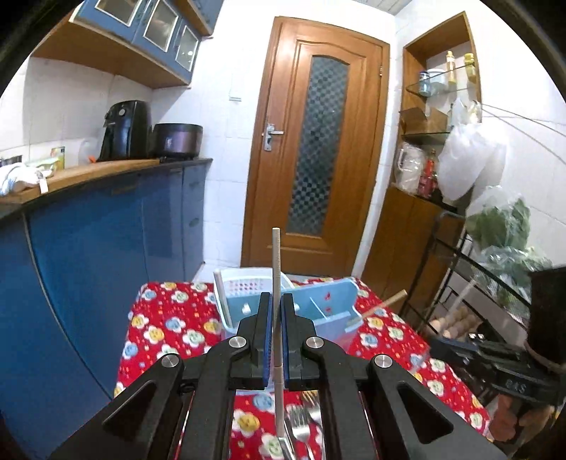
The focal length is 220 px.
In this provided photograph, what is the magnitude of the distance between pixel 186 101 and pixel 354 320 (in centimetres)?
158.6

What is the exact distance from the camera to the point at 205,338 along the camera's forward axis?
1.124ft

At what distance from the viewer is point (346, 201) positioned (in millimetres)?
1468

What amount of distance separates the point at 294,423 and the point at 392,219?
4.126 feet

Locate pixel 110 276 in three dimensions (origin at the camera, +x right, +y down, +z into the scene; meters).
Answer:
(-0.516, 0.103, 0.520)

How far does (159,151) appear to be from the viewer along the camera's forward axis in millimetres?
1017

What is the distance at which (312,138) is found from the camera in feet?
4.29

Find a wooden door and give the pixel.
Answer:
(318, 159)

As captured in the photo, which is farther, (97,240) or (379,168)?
(379,168)

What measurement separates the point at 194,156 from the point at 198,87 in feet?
1.80

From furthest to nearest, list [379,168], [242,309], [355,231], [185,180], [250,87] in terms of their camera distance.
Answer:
[355,231], [379,168], [250,87], [185,180], [242,309]

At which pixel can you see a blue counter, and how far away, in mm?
[106, 230], 487 mm

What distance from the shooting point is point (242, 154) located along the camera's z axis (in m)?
1.35

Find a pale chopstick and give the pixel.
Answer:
[276, 255]

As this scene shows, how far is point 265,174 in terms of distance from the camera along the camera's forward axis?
4.539 ft

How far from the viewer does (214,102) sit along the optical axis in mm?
1200

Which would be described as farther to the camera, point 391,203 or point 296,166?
point 296,166

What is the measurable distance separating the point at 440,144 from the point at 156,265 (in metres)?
1.61

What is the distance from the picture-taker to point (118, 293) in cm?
56.5

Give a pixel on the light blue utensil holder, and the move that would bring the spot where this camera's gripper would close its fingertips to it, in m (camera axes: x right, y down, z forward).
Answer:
(325,301), offset (0.070, 0.052, 0.181)

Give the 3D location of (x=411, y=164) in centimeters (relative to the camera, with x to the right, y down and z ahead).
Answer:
(79.9, -47.2, 107.8)
